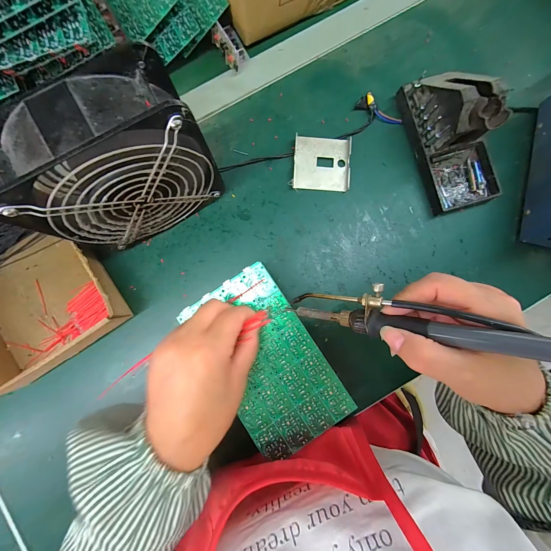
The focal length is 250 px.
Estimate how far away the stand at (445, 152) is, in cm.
28.2
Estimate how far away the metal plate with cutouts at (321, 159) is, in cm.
30.8
